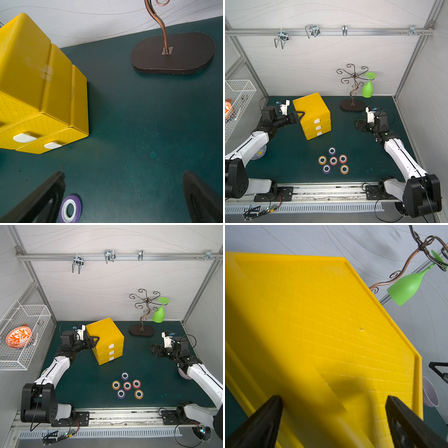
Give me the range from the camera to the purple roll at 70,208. 293 millimeters.
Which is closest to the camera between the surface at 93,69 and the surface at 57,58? The surface at 57,58.
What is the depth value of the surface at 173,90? 304 millimeters.
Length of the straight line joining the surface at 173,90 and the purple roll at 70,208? 357 millimeters.
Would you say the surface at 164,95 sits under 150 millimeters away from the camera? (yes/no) No.
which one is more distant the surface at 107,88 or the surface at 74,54 The surface at 74,54.
